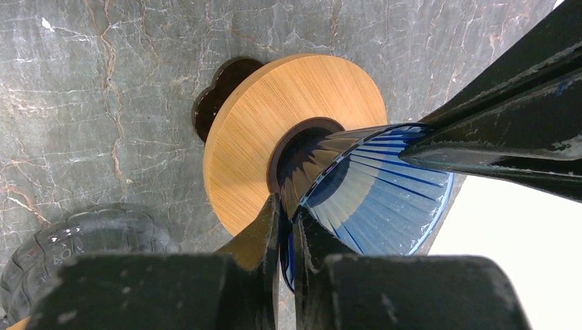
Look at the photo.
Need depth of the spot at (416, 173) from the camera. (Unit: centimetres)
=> 15.9 cm.
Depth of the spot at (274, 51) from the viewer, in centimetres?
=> 23.3 cm.
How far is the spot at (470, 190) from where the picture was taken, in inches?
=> 19.7 in.
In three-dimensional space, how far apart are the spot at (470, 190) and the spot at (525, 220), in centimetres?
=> 8.6 cm.
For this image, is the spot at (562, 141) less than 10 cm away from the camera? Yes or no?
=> Yes.
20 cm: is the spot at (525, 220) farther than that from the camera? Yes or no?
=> Yes.
